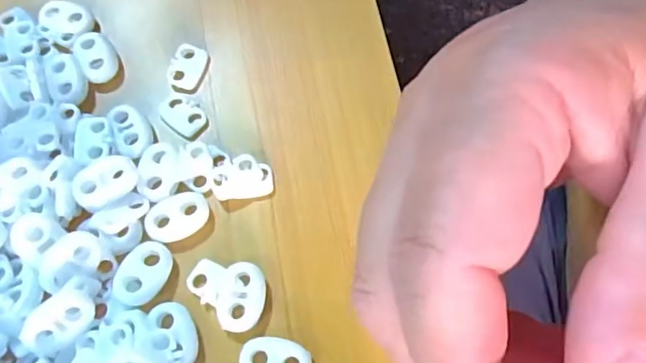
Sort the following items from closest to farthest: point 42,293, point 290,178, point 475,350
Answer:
1. point 475,350
2. point 42,293
3. point 290,178

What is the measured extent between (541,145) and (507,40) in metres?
0.020

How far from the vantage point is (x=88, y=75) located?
0.705 ft

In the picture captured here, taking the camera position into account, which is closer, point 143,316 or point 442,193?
point 442,193

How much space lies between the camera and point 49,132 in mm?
198

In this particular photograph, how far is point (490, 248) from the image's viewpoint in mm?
89

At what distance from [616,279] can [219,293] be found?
124 mm

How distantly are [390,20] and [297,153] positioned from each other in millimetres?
731

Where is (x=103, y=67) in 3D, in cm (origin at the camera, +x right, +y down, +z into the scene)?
(-8.5, -4.4, 21.6)

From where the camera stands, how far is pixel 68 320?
0.172 metres

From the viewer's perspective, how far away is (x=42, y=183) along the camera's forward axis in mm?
188

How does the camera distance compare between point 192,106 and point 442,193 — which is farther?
point 192,106

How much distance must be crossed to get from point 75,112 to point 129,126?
0.021m

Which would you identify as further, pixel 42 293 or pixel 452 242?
pixel 42 293

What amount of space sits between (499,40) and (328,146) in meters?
0.112

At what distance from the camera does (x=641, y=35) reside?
0.333 feet

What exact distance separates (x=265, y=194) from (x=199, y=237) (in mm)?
27

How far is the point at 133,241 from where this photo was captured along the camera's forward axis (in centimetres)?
19.0

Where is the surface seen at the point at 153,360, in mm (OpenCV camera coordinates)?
(-51, 54, 168)

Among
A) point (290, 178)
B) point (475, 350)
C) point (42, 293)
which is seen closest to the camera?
point (475, 350)

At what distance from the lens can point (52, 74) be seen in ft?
0.702

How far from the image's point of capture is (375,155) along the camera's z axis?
205 mm

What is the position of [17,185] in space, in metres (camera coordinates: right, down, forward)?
(-0.103, 0.001, 0.187)
